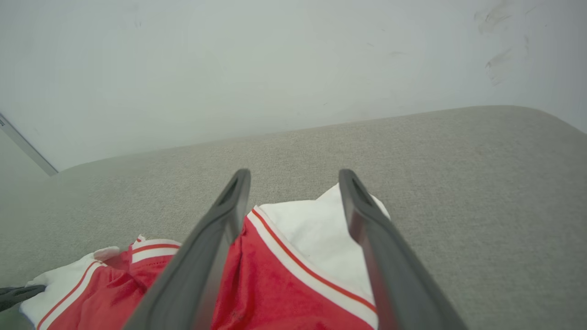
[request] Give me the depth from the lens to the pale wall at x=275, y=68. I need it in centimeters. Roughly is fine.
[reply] 52cm
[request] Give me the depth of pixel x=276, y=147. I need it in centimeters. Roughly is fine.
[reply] 38cm
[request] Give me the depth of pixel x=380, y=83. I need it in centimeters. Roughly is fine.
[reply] 51cm
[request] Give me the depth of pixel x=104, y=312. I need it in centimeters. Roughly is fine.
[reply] 15cm
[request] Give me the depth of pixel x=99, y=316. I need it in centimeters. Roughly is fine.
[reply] 15cm
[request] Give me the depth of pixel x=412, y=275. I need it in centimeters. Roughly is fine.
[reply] 6cm
